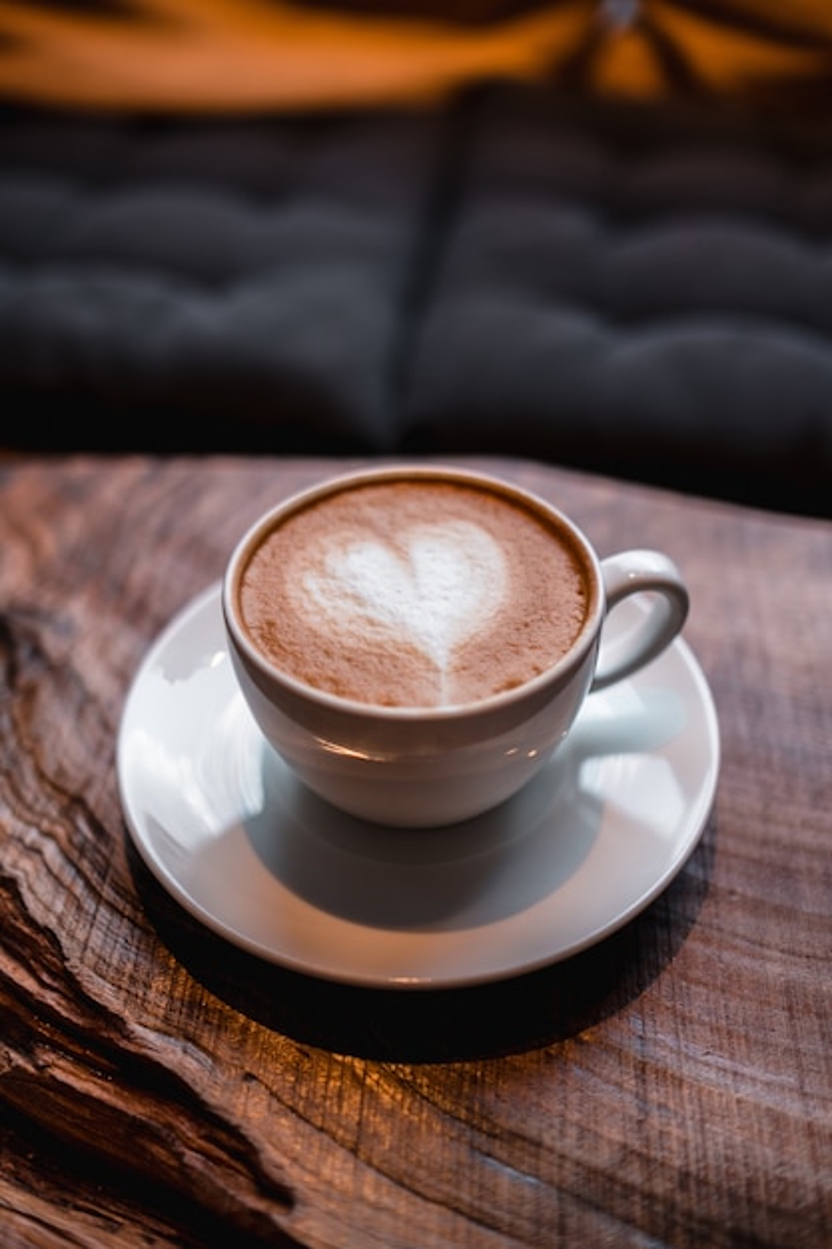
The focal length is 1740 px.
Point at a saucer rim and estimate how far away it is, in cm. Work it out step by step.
Pixel: (410, 982)
Endpoints: (128, 827), (685, 856)
Size in pixels = √((685 − 128)² + (856 − 827)²) = 558 px
True size ≈ 14.3 cm
Depth = focal length × true size ÷ size in pixels = 1740 × 14.3 ÷ 558 = 44.6 cm
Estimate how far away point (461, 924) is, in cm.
43.0
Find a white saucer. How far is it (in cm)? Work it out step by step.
Pixel: (388, 872)
Endpoints: (130, 819), (699, 836)
Size in pixels = √((699 − 130)² + (836 − 819)²) = 569 px
True size ≈ 14.8 cm
Depth = focal length × true size ÷ size in pixels = 1740 × 14.8 ÷ 569 = 45.3 cm
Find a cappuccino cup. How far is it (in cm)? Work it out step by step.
Pixel: (429, 637)
Endpoints: (230, 653), (685, 613)
Size in pixels = √((685 − 230)² + (653 − 613)²) = 457 px
True size ≈ 11.8 cm
Depth = focal length × true size ÷ size in pixels = 1740 × 11.8 ÷ 457 = 44.9 cm
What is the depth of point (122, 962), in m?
0.438
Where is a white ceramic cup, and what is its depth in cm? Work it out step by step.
Pixel: (457, 733)
Endpoints: (266, 737), (685, 613)
Size in pixels = √((685 − 266)² + (737 − 613)²) = 437 px
True size ≈ 10.9 cm
Depth = focal length × true size ÷ size in pixels = 1740 × 10.9 ÷ 437 = 43.4 cm
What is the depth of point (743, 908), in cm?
44.9
